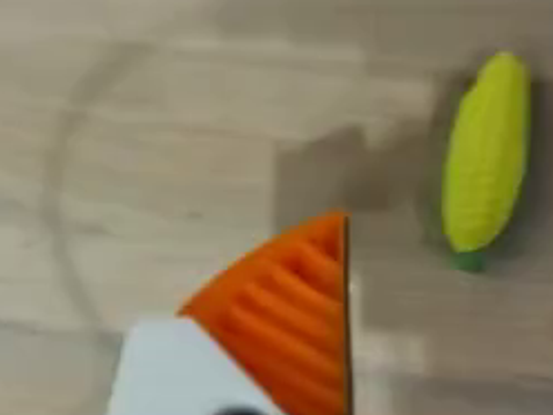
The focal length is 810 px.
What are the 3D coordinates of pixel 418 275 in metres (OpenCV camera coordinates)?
(0.065, 0.031, 0.364)

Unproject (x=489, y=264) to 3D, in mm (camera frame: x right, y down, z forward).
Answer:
(96, 26, 358)

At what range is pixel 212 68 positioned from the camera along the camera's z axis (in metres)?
0.367

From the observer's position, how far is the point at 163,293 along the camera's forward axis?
38.2 cm

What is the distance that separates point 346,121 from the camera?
362 mm

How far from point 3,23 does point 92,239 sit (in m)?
0.103

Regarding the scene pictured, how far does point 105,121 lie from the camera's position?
14.78 inches

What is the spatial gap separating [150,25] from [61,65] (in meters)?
0.044

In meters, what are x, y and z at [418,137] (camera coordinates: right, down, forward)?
(0.063, -0.031, 0.359)

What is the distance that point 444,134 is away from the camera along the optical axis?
1.172ft

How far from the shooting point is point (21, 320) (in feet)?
1.289

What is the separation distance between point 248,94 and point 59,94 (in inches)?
3.37

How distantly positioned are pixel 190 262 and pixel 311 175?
0.226 feet

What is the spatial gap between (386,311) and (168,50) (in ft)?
0.499

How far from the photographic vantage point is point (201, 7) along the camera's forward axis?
36.6cm

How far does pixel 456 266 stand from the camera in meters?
0.360

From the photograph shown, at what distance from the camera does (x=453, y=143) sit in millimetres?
331

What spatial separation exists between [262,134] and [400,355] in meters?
0.119
